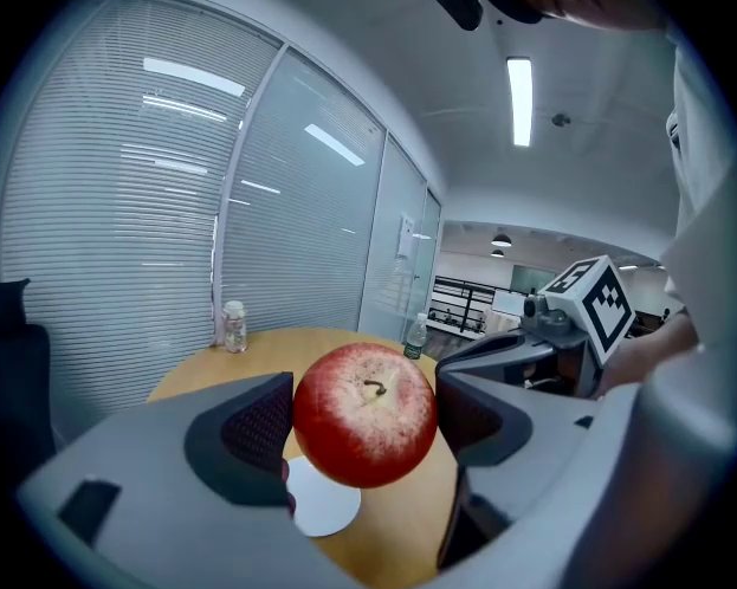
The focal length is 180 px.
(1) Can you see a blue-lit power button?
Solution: no
(2) Measured from the camera, is the apple farther than pixel (x=286, y=368)?
Solution: no
